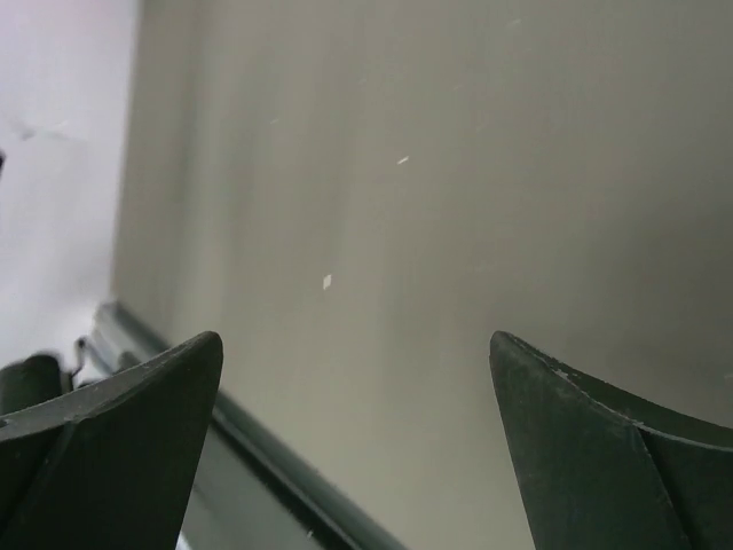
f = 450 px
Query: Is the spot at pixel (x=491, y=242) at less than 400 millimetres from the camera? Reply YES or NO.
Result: YES
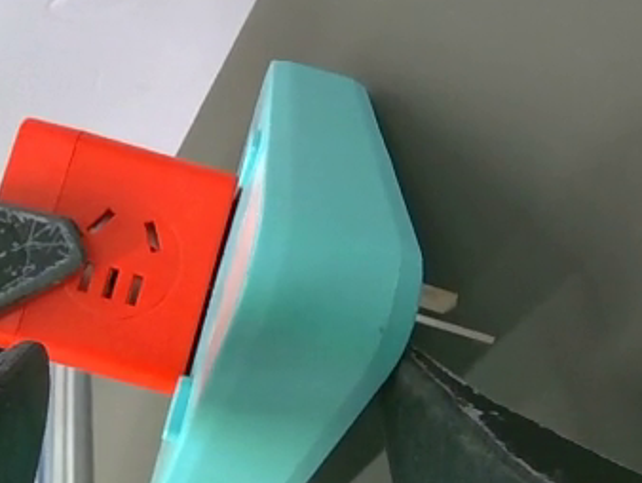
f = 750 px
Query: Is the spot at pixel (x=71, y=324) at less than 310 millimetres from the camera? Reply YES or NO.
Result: YES
